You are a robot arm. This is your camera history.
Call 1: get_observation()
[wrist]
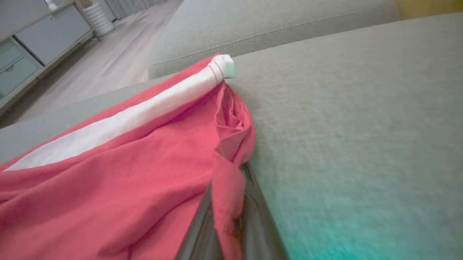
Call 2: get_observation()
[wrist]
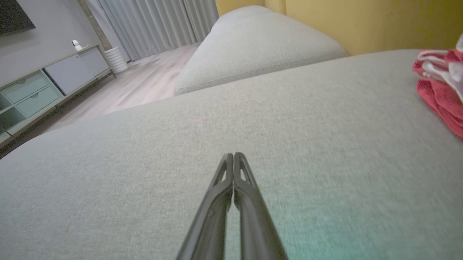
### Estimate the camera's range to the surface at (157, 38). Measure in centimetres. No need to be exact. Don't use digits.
three hundred twenty-six centimetres

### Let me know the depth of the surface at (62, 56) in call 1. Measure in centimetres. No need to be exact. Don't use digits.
one hundred eighty-three centimetres

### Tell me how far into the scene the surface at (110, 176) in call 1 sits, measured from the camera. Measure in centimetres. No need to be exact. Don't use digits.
eleven centimetres

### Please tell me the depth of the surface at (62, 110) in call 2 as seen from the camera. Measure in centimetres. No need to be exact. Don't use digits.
two hundred nine centimetres

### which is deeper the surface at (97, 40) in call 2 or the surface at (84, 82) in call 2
the surface at (97, 40) in call 2

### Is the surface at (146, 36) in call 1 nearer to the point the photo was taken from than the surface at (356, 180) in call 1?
no

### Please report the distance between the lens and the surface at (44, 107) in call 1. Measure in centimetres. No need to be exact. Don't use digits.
one hundred thirty-nine centimetres

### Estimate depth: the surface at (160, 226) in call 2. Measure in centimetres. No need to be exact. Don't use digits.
fifteen centimetres

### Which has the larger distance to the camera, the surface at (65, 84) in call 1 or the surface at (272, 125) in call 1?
the surface at (65, 84) in call 1

